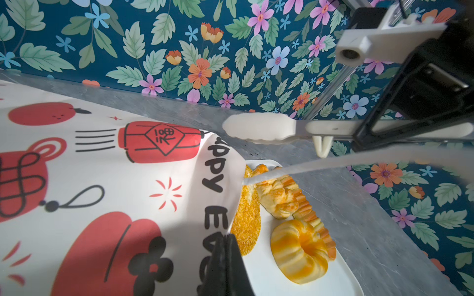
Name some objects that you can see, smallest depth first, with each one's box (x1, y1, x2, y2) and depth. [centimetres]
- white tray: [243, 160, 364, 296]; 25.4 cm
- braided bread: [253, 164, 298, 219]; 32.3 cm

